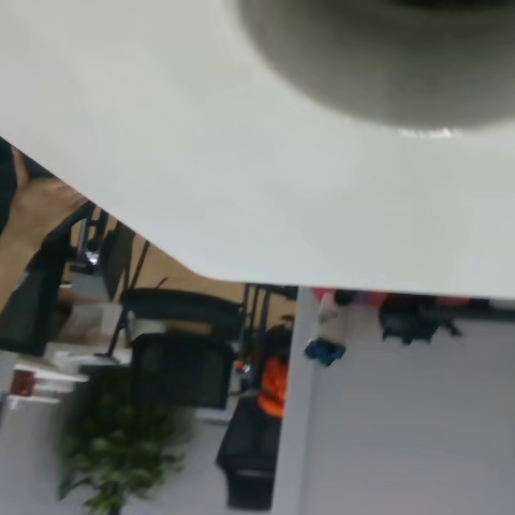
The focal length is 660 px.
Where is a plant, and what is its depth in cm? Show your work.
Location: (117, 444)
Opposite edges: (73, 424), (172, 470)
Size in pixels = √((172 - 73)² + (470 - 424)²) = 109 px
Real size ≈ 81.9 cm
Distance = focal length × real size / size in pixels = 660 × 81.9 / 109 = 495.9 cm
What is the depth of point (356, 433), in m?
1.378
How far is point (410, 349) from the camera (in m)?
1.382
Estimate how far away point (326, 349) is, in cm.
139.6
